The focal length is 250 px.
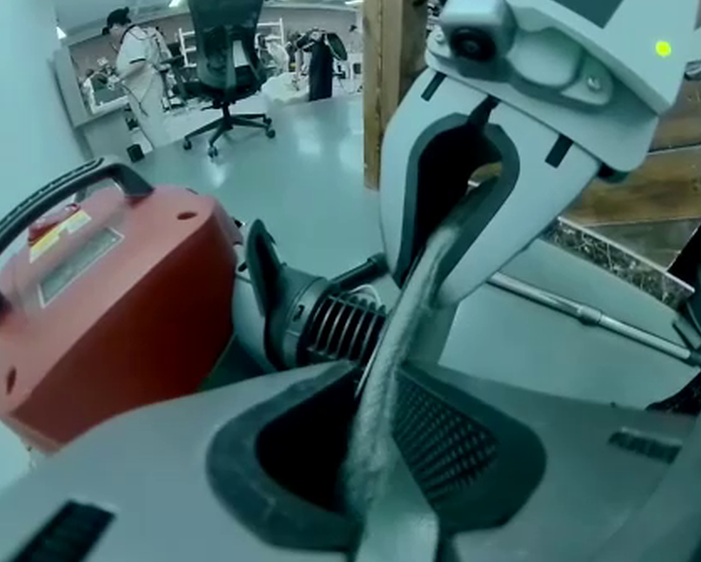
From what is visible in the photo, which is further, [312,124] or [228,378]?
[312,124]

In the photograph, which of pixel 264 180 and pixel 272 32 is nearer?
pixel 264 180

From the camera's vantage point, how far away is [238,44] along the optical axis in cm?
102.5

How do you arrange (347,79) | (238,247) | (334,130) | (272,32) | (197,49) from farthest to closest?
(272,32)
(347,79)
(334,130)
(197,49)
(238,247)

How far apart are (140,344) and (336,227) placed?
76.1cm

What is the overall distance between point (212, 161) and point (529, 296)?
5.472ft

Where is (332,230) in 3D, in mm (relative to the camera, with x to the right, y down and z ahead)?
(-59, -164, 815)

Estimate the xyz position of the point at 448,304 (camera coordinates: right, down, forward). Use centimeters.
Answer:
(4.8, 1.2, 12.0)

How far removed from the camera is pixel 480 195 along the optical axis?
0.409 feet

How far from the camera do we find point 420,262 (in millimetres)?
124

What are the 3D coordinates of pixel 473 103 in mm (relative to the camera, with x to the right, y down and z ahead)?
(55, -78, 88)

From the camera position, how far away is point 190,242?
114mm

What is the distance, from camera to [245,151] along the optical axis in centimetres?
137.8

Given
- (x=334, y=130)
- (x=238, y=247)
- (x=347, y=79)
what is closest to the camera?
(x=238, y=247)

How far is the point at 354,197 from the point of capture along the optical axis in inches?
37.35

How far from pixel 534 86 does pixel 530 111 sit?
0.036 feet

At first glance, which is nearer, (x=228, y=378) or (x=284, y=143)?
(x=228, y=378)

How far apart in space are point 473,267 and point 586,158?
66mm

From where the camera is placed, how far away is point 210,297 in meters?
0.13

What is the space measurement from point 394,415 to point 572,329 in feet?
2.21

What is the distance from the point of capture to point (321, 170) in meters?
1.13

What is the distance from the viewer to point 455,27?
5.9cm

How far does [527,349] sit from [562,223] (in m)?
0.47
